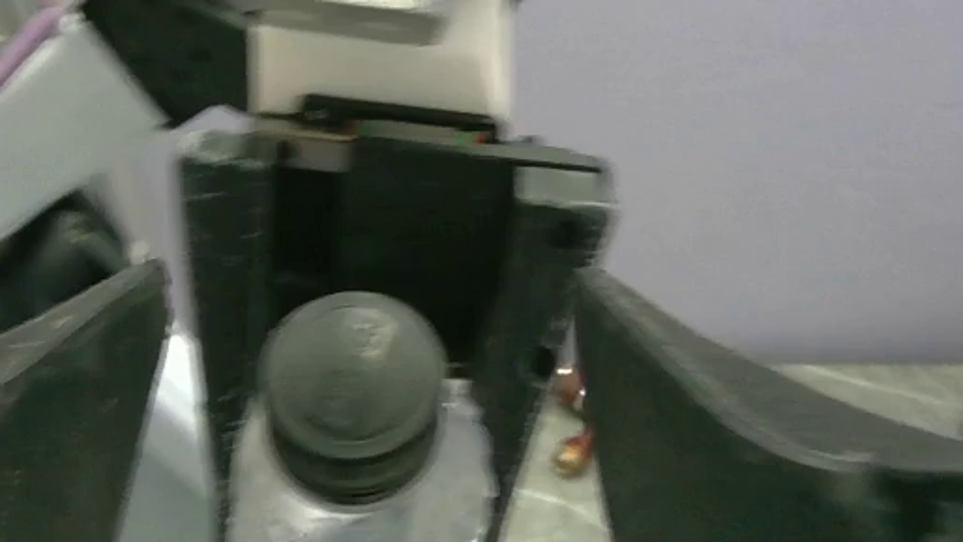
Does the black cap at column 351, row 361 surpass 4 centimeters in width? no
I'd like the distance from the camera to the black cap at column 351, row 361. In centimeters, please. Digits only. 12.4
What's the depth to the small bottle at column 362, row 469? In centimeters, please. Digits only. 12.2
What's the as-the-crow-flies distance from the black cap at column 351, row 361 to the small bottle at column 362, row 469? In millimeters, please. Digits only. 16
